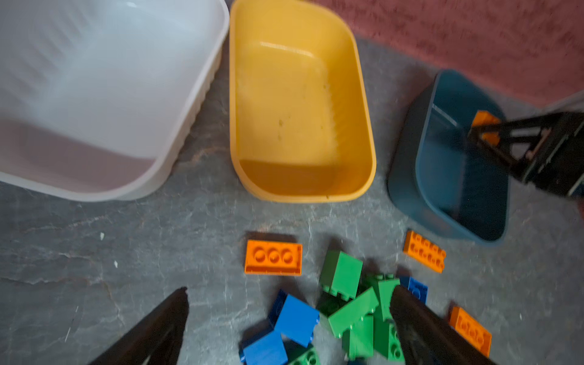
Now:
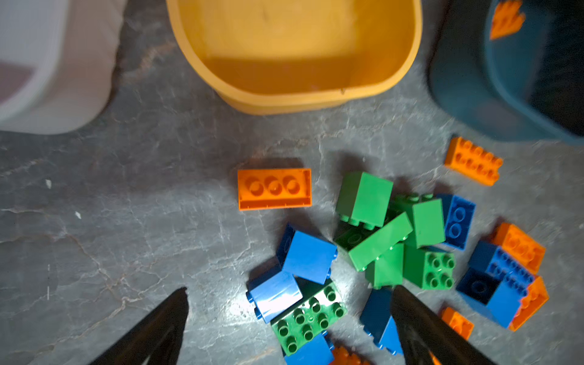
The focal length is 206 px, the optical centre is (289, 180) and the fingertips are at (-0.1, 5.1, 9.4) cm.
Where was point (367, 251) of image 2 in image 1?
[343, 319]
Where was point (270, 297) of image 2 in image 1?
[258, 357]
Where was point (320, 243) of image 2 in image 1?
[306, 308]
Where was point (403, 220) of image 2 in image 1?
[371, 294]
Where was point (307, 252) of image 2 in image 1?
[295, 315]
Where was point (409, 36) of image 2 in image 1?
[369, 167]
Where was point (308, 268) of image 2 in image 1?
[295, 330]
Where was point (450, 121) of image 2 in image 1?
[405, 218]
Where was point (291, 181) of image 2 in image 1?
[287, 253]
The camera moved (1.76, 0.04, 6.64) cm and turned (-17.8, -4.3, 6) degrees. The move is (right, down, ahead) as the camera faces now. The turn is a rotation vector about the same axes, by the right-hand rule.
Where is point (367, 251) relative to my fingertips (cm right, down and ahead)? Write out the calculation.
In image 1: (343, 319)
Lens distortion: small, but non-square pixels can throw off triangulation
Depth ≈ 17.9 cm
Right of the camera ≈ 6.8 cm
Down from the camera ≈ 5.7 cm
Offset = (right, down, depth) − fingertips = (6.8, 5.7, 17.9) − (-0.1, 5.1, 9.4) = (6.9, 0.6, 8.5) cm
Between the fingers? no
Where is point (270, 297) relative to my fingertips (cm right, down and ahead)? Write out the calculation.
In image 1: (258, 357)
Lens distortion: small, but non-square pixels can throw off triangulation
Depth ≈ 17.6 cm
Right of the camera ≈ -1.7 cm
Down from the camera ≈ 9.3 cm
Offset = (right, down, depth) − fingertips = (-1.7, 9.3, 17.6) − (-0.1, 5.1, 9.4) = (-1.6, 4.2, 8.2) cm
Between the fingers? no
